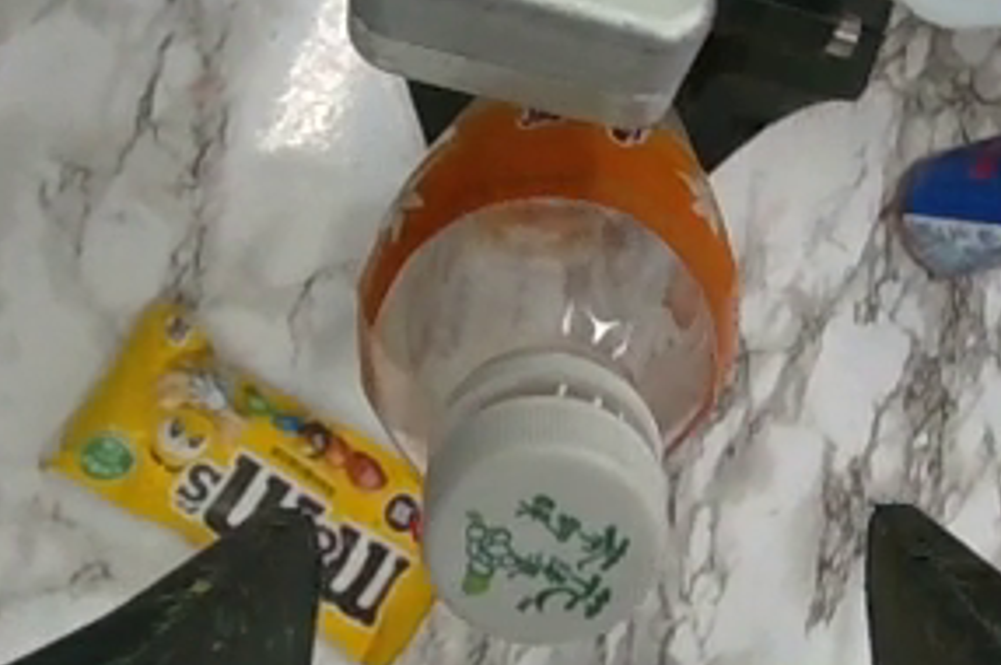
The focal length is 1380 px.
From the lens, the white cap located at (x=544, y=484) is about 15.8 centimetres away.
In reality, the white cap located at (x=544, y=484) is 2.8 centimetres wide.
